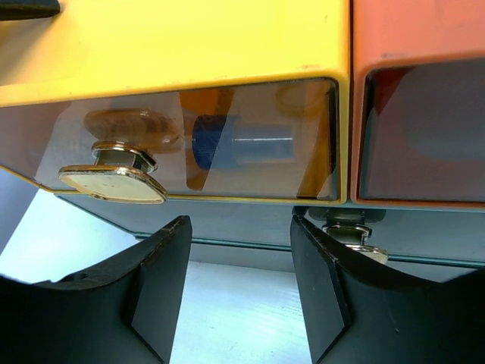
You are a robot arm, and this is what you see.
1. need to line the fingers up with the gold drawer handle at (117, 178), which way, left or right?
left
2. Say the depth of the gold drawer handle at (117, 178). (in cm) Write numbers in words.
eleven centimetres
